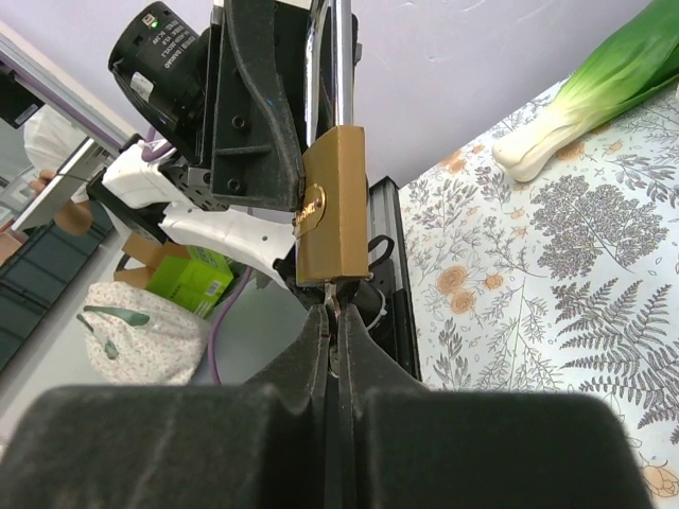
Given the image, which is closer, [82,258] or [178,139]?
[178,139]

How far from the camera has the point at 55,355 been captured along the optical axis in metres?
2.058

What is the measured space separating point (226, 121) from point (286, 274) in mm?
266

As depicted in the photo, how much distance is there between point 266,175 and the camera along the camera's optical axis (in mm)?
172

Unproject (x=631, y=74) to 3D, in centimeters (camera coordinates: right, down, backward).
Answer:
(29.4, -18.6, -41.5)

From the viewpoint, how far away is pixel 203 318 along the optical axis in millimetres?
958

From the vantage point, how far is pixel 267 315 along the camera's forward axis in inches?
29.90

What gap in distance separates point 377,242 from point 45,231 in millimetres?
2408

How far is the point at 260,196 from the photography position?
0.176m

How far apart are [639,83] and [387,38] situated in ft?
1.082

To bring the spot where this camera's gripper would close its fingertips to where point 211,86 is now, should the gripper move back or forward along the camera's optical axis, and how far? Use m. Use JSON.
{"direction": "forward", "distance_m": 0.058}

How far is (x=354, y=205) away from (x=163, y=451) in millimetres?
95

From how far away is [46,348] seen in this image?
80.49 inches

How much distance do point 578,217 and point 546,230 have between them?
3.2cm

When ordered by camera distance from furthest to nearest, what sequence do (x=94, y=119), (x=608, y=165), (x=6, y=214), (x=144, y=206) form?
(x=6, y=214), (x=94, y=119), (x=144, y=206), (x=608, y=165)

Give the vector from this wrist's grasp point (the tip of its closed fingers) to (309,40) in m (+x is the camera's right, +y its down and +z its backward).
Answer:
(-0.013, -0.121, -0.044)

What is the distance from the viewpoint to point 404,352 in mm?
463

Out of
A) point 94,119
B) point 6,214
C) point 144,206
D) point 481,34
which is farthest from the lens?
point 6,214

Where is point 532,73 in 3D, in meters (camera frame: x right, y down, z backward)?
(0.290, -0.280, -0.623)

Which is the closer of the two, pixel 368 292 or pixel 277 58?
pixel 277 58

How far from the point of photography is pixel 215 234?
1.643 ft

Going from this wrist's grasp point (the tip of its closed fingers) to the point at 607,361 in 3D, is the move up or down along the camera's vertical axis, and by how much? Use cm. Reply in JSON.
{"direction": "down", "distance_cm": 5.8}

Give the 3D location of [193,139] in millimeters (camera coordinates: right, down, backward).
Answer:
(-107, -88, -305)

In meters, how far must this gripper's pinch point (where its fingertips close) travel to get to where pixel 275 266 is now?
0.319

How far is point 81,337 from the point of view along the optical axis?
7.114 ft

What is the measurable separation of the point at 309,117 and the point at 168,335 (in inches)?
28.63

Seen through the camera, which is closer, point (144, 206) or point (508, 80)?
point (144, 206)
